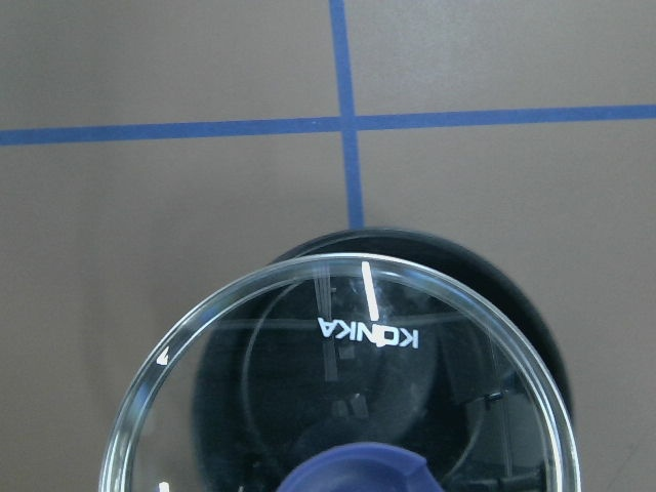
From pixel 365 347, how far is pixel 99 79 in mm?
254

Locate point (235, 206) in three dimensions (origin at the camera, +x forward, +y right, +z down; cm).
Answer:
(31.8, -6.2, -2.8)

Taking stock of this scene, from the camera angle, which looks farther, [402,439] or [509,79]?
[509,79]

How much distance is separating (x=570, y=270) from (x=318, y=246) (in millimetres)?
179

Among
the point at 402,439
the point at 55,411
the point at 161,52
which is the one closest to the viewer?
the point at 402,439

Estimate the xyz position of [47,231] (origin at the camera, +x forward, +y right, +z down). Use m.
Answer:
(0.311, -0.183, -0.011)

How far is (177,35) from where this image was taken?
0.328m

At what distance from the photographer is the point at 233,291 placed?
0.671ft

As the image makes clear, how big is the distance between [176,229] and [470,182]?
20.1 centimetres

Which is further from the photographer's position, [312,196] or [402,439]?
[312,196]

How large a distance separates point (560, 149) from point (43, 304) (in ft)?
1.190

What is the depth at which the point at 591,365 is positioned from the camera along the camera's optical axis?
12.61 inches

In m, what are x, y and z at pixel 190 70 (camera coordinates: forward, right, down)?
(0.326, -0.094, -0.122)

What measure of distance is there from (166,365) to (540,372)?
0.524 ft

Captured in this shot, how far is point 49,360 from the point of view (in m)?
0.303

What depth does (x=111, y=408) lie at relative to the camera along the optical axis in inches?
11.89

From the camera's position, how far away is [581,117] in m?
0.336

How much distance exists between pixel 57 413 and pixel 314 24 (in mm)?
309

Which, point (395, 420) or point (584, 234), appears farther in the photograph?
point (584, 234)

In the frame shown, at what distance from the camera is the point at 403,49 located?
33.4 centimetres

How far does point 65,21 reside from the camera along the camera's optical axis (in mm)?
324

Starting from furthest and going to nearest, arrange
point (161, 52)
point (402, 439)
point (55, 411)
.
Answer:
point (161, 52)
point (55, 411)
point (402, 439)

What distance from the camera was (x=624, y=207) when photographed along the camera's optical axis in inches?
13.03
